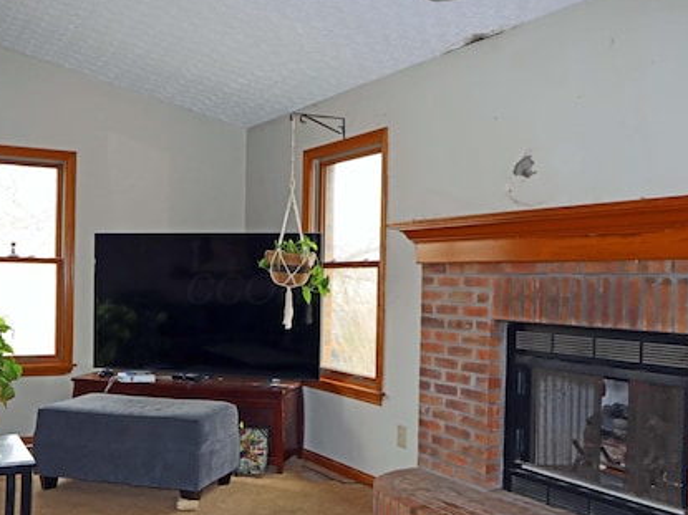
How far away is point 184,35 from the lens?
4.12 m

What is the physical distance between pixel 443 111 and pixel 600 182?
0.99 m

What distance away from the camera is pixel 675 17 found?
8.98 ft

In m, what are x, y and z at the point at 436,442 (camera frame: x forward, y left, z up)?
(3.54, -0.40, -0.81)

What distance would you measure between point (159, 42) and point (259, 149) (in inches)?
50.0

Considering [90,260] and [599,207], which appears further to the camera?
[90,260]

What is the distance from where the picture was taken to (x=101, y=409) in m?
3.84

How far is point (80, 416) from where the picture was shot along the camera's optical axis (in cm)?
379

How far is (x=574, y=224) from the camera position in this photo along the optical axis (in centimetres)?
282

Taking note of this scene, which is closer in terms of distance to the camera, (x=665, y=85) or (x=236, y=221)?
(x=665, y=85)

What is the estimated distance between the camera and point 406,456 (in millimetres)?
3930

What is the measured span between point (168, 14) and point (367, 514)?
252cm

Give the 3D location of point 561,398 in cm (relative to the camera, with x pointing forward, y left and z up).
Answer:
(321, -84, -55)

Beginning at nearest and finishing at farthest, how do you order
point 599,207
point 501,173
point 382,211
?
1. point 599,207
2. point 501,173
3. point 382,211

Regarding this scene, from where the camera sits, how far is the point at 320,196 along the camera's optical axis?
4.80 meters

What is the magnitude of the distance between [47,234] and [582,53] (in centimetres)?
336

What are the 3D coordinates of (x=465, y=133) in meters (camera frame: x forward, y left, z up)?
(3.64, -0.53, 0.54)

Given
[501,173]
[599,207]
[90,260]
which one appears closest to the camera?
[599,207]

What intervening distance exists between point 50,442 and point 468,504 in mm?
2013

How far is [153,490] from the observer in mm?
3996

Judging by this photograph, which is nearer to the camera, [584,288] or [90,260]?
[584,288]

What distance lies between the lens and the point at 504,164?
3.42 metres

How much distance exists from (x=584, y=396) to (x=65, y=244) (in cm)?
326
